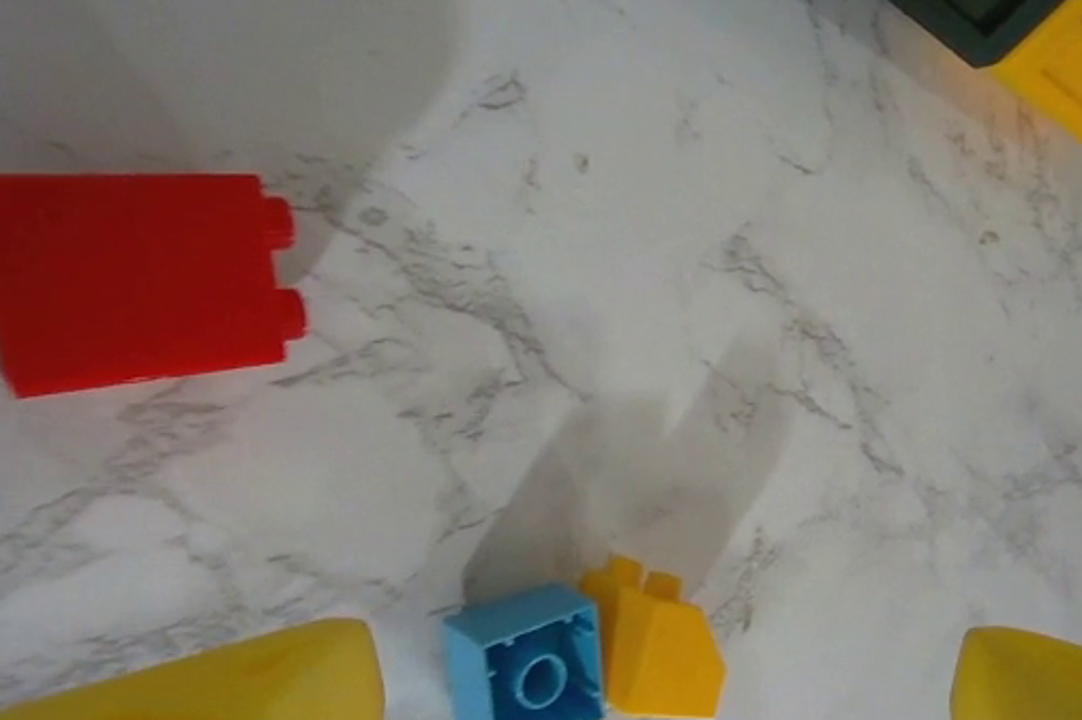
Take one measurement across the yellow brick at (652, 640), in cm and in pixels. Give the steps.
True size: about 2.7 cm
Edge pixels: (605, 651), (709, 627)
Size in the image = sqrt((709 - 605)^2 + (651 - 627)^2) = 107 px
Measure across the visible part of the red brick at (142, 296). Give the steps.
True size: about 3.1 cm
Edge pixels: (126, 173), (153, 377)
Size in the image = sqrt((153 - 126)^2 + (377 - 173)^2) = 206 px
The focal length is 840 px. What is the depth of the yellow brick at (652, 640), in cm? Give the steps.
Depth = focal length * true size / size in the image = 840 * 2.7 / 107 = 21.2 cm
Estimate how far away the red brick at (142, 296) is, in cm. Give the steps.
Depth = focal length * true size / size in the image = 840 * 3.1 / 206 = 12.6 cm
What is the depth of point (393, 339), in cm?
18.7
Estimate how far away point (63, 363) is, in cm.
12.2
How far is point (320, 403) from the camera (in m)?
0.178
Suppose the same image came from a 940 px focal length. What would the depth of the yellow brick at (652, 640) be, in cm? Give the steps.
Depth = focal length * true size / size in the image = 940 * 2.7 / 107 = 23.7 cm
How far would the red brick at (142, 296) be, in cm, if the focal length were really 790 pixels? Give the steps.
Depth = focal length * true size / size in the image = 790 * 3.1 / 206 = 11.9 cm
